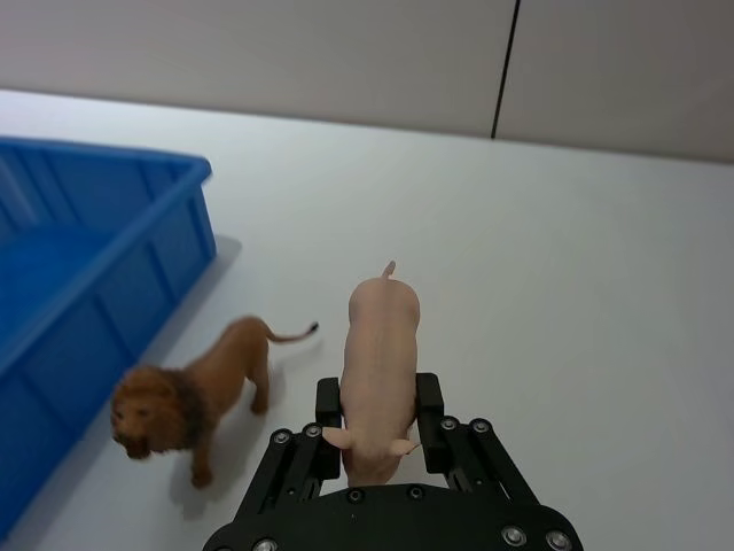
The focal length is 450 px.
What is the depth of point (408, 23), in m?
0.423
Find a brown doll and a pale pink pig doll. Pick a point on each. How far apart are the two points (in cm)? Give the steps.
Brown doll: pixel (188, 403), depth ≈ 17.1 cm
Pale pink pig doll: pixel (381, 343), depth ≈ 16.6 cm
Difference in the image plane ≈ 7.7 cm
Depth difference = 17.1 − 16.6 = 0.5 cm
Total distance = √(difference in the image plane² + depth difference²) = √(7.7² + 0.5²) = 7.7 cm
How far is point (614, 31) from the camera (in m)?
0.387
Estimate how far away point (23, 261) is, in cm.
32.0
